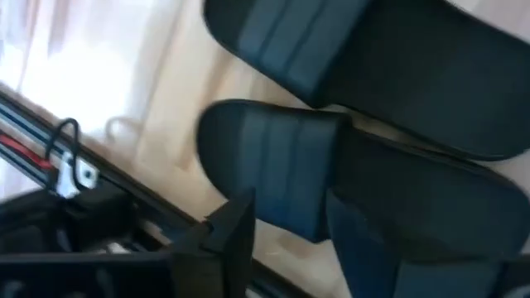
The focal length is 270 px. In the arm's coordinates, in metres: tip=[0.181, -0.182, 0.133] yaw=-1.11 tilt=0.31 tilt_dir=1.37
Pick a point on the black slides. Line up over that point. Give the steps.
Black slides: at (348, 173)
Going straight down, the gripper lands at: (311, 159)
Error right in the picture ≈ 0.026 m
Error up in the picture ≈ -0.012 m
Picture right, in the arm's axes = (cos(yaw), sin(yaw)) = (cos(-1.11), sin(-1.11)) = (0.445, -0.896)
Picture up, in the arm's axes = (-sin(yaw), cos(yaw)) = (0.896, 0.445)
Move = error right × picture right + error up × picture up = 0.026 × (0.445, -0.896) + (-0.012) × (0.896, 0.445) = (0.001, -0.029) m
New position = tip + move = (0.181, -0.182) + (0.001, -0.029) = (0.182, -0.211) m
Distance to move = √(0.001² + (-0.029)²) = 0.029 m
Lined up already (within 0.02 m)? 0.029 ≥ 0.02, so no
